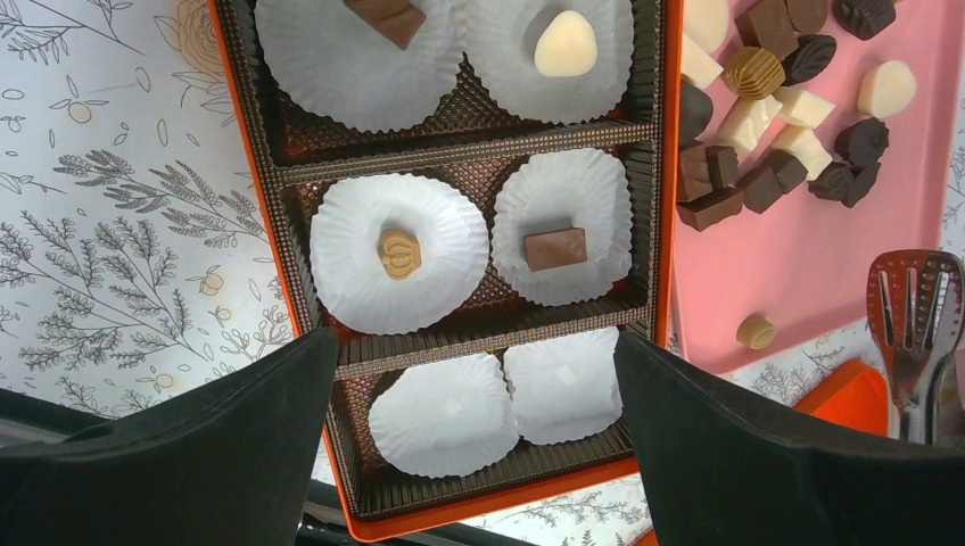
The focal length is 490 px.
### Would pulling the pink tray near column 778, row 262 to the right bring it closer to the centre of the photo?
No

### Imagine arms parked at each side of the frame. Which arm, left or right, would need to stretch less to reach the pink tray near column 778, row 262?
Right

